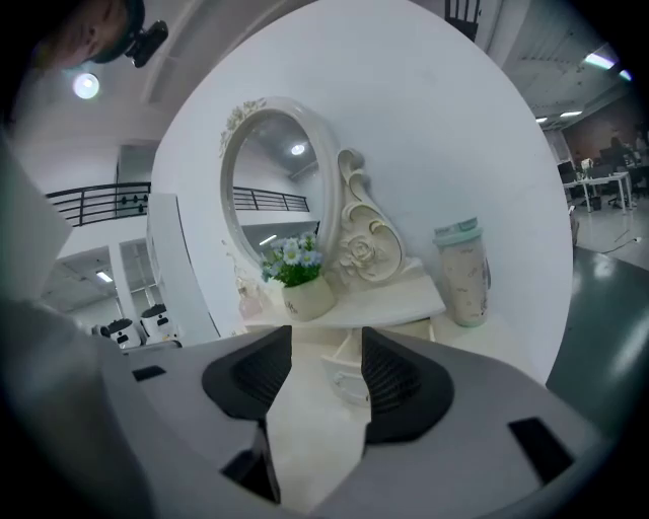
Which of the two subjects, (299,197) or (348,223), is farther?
(299,197)

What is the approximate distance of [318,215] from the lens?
40.5cm

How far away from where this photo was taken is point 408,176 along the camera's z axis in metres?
0.284

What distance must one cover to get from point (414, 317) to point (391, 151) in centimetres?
33.4

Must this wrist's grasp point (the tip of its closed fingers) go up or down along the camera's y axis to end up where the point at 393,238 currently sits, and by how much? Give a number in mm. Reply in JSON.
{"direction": "up", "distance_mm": 90}

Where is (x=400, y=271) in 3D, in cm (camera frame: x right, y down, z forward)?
(16.2, 3.2, 31.2)

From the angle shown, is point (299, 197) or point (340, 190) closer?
point (340, 190)

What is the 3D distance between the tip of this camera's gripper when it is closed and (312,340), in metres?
0.331

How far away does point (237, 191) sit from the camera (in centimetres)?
55.2

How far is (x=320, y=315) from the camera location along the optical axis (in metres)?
0.315

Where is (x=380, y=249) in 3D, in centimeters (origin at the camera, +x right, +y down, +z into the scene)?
(12.2, -1.4, 32.4)

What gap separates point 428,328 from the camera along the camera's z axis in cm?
20.0

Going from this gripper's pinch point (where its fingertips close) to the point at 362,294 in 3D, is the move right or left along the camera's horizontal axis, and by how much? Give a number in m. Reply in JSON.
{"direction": "right", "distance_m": 0.094}

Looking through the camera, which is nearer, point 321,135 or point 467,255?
point 467,255

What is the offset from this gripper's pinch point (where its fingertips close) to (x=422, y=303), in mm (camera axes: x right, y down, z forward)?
(160, 22, 106)

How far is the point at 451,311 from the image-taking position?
0.268 m

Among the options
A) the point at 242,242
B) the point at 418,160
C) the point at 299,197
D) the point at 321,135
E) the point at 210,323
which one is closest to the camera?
the point at 418,160

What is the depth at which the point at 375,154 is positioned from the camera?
30.1cm

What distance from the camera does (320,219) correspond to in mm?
366

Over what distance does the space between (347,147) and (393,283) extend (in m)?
0.320

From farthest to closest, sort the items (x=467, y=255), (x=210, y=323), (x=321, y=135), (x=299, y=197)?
(x=210, y=323)
(x=299, y=197)
(x=321, y=135)
(x=467, y=255)

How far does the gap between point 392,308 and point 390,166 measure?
0.293 meters

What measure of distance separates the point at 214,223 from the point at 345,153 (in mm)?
651

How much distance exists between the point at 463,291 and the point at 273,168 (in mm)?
590

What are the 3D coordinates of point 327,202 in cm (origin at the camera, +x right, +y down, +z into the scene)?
(0.4, -12.6, 34.5)

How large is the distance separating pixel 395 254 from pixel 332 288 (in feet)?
0.609

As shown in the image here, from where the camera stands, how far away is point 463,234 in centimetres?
18.1
